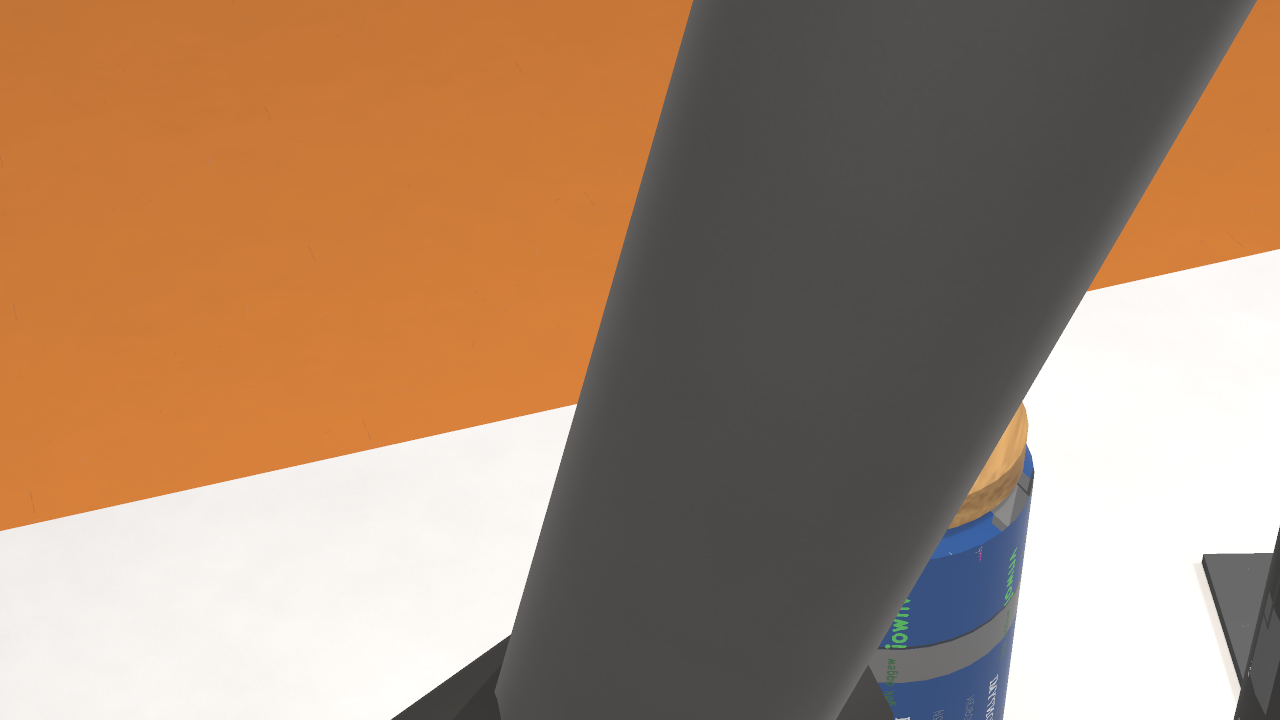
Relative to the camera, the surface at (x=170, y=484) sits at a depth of 67 inches.
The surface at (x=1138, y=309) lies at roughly 33 inches from the camera.
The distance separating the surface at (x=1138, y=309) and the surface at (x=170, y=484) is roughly 43 inches.
